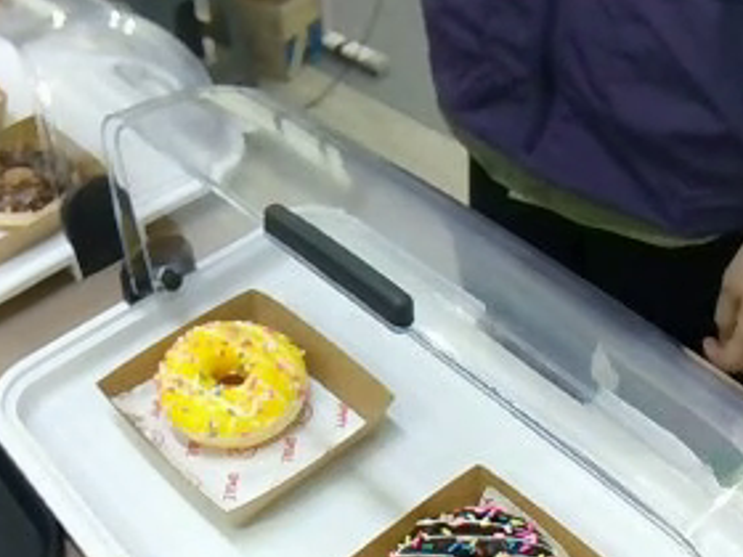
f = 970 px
**how wide the yellow donut at x=234, y=377 is, in cm?**
8.7

**I want to know how far the yellow donut at x=234, y=377 is from the camera. Answer in cm.**
58.2

